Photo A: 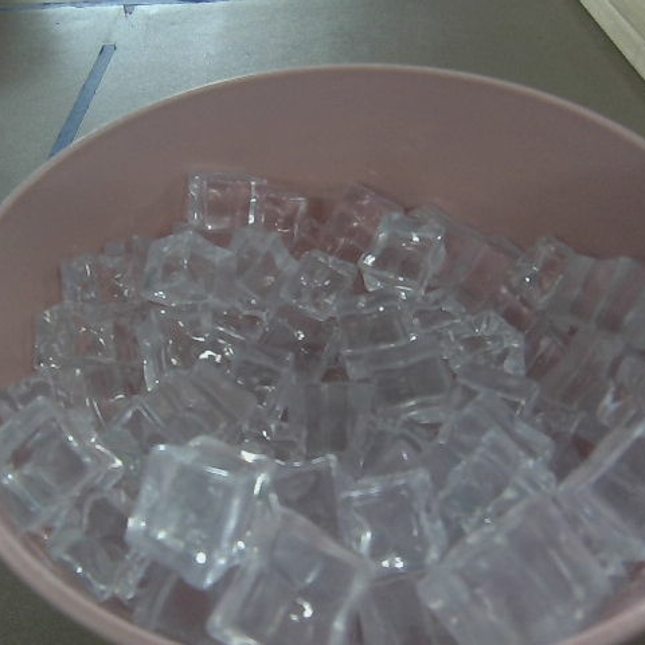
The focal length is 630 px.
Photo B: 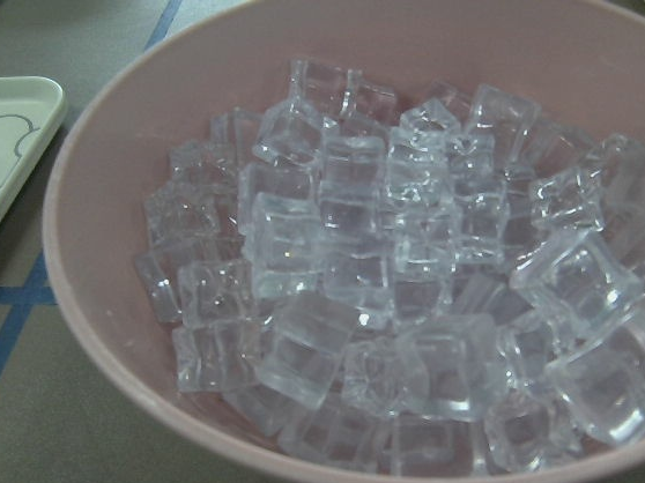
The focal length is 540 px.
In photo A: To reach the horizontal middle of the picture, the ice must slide right.
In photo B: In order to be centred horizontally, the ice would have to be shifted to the left.
